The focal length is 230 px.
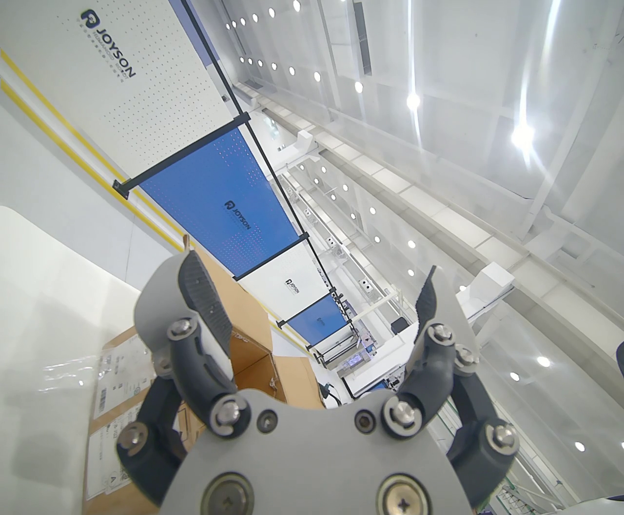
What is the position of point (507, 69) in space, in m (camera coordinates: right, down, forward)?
(3.622, -3.617, 4.054)

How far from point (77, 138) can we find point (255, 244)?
166.1 centimetres

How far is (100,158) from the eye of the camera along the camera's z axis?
1647mm

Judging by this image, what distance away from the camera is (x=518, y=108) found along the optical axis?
14.311ft

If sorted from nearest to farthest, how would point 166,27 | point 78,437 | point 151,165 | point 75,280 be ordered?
point 78,437 → point 75,280 → point 166,27 → point 151,165

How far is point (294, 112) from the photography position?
9496 mm

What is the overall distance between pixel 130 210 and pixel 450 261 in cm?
823.6

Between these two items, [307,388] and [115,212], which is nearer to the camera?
[307,388]

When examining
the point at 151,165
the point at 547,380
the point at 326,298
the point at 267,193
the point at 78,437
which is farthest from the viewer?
the point at 547,380

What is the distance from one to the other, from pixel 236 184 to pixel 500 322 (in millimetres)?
8146

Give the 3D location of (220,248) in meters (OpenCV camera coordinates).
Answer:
(-1.053, -0.096, 2.490)

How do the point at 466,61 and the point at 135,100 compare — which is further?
the point at 466,61

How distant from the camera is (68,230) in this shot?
1125 millimetres

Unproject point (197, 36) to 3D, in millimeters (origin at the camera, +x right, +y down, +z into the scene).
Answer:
(-798, -1455, 1421)

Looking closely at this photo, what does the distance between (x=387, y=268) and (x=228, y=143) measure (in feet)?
25.822

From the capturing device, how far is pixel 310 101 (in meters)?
9.241

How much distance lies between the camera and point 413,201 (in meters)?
7.456

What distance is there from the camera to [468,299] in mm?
6620

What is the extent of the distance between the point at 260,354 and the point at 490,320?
8.298 m

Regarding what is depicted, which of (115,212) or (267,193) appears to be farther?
(267,193)

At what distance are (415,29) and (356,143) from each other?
13.331 ft

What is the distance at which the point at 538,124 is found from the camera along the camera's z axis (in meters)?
4.247

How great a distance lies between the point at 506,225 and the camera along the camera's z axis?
20.954 feet
